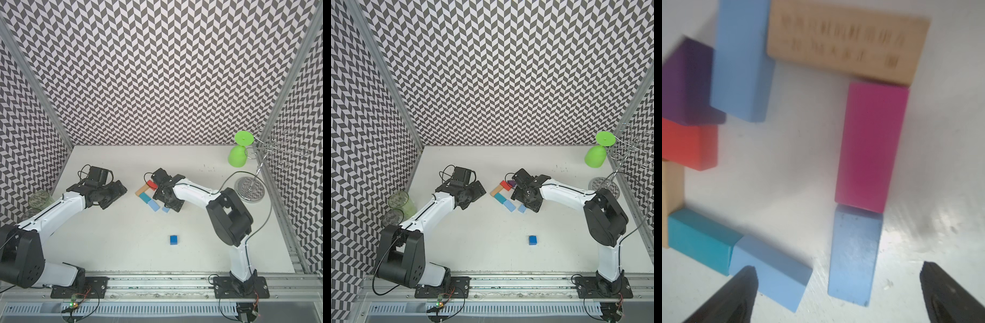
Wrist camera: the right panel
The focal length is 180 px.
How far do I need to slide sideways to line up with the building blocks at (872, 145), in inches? right by 0.8 inches
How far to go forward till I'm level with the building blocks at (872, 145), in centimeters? approximately 1.6 centimeters
